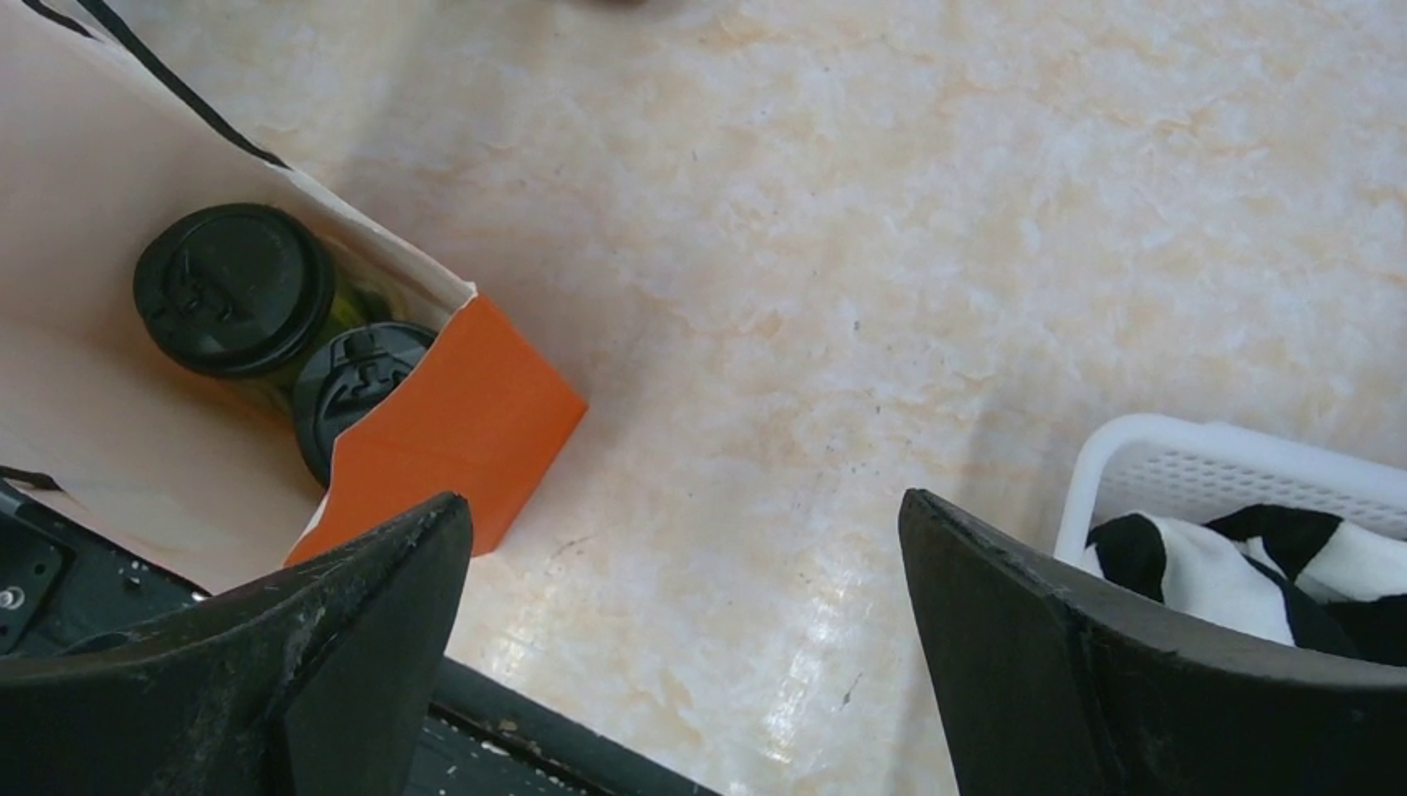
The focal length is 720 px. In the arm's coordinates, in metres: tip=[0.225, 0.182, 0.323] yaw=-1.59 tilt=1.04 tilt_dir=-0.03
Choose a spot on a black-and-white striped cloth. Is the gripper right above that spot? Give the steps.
Black-and-white striped cloth: pixel (1263, 579)
Going straight down, the gripper lands at: (684, 518)
Offset right in the picture ≈ 0.284 m
Offset up in the picture ≈ -0.031 m
Picture right, in the arm's axes = (cos(yaw), sin(yaw)) = (cos(-1.59), sin(-1.59)) = (-0.019, -1.000)
Picture up, in the arm's axes = (-sin(yaw), cos(yaw)) = (1.000, -0.019)
Move = offset right * picture right + offset up * picture up = 0.284 * (-0.019, -1.000) + (-0.031) * (1.000, -0.019) = (-0.036, -0.283) m
New position = tip + move = (0.225, 0.182) + (-0.036, -0.283) = (0.189, -0.101) m
Distance to move = sqrt((-0.036)^2 + (-0.283)^2) = 0.285 m
Lined up (within 0.02 m)? 0.285 >= 0.02, so no
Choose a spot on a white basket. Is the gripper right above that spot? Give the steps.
White basket: pixel (1160, 465)
Going straight down, the gripper lands at: (684, 518)
Offset right in the picture ≈ 0.251 m
Offset up in the picture ≈ 0.027 m
Picture right, in the arm's axes = (cos(yaw), sin(yaw)) = (cos(-1.59), sin(-1.59)) = (-0.019, -1.000)
Picture up, in the arm's axes = (-sin(yaw), cos(yaw)) = (1.000, -0.019)
Move = offset right * picture right + offset up * picture up = 0.251 * (-0.019, -1.000) + 0.027 * (1.000, -0.019) = (0.022, -0.252) m
New position = tip + move = (0.225, 0.182) + (0.022, -0.252) = (0.247, -0.070) m
Distance to move = sqrt(0.022^2 + (-0.252)^2) = 0.253 m
Lined up (within 0.02 m)? 0.253 >= 0.02, so no
